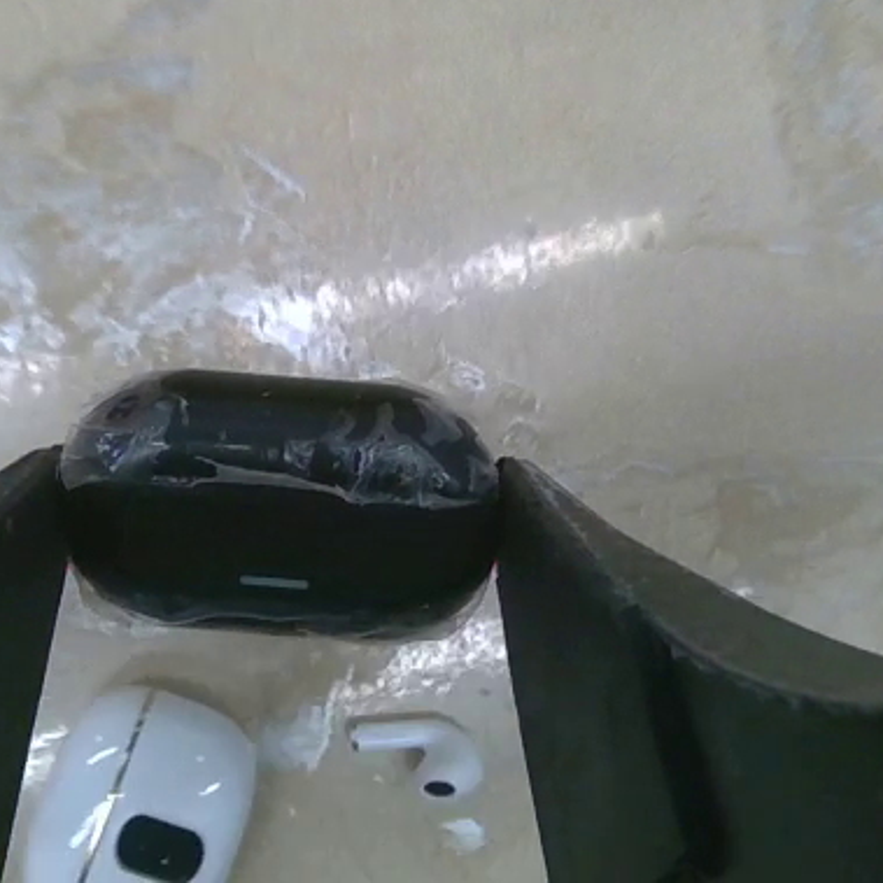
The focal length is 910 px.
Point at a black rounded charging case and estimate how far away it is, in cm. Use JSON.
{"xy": [236, 499], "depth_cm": 12.7}
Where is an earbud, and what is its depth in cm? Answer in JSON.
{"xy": [448, 772], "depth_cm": 20.4}
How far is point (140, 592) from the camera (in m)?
0.13
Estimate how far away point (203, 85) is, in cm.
23.4
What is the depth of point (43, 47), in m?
0.23
